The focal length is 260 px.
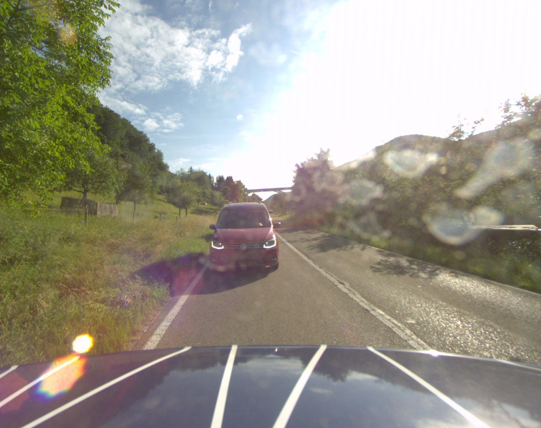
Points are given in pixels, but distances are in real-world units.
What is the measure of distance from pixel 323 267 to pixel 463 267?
3261mm

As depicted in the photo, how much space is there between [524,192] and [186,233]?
13161mm

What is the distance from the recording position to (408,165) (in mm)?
21239

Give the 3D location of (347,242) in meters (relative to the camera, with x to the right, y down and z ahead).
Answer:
(3.41, 1.34, 12.79)

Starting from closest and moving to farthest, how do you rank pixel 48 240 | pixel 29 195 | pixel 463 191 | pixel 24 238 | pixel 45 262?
1. pixel 45 262
2. pixel 24 238
3. pixel 48 240
4. pixel 29 195
5. pixel 463 191

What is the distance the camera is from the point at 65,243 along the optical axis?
22.6 feet

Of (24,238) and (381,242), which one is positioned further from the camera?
(381,242)

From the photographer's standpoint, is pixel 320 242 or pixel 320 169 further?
pixel 320 169

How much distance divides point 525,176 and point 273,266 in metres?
7.36

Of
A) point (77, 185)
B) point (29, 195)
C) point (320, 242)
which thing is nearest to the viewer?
point (29, 195)

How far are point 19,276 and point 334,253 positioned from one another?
8.92 m

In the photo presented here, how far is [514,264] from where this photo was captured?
784cm

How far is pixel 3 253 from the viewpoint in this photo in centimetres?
488

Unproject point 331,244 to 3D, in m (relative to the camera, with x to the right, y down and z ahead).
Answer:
(2.63, 1.36, 12.42)

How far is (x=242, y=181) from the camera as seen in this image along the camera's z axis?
6698 centimetres

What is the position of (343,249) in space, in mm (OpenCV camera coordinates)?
(2719, 1397, 10734)

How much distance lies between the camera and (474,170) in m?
18.2

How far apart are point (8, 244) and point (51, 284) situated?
239 centimetres

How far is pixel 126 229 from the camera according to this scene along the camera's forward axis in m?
11.0

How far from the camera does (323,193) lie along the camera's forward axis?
24973mm

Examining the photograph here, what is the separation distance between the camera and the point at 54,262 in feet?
18.3

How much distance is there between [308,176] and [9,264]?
95.3 feet

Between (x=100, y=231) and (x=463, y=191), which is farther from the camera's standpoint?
(x=463, y=191)
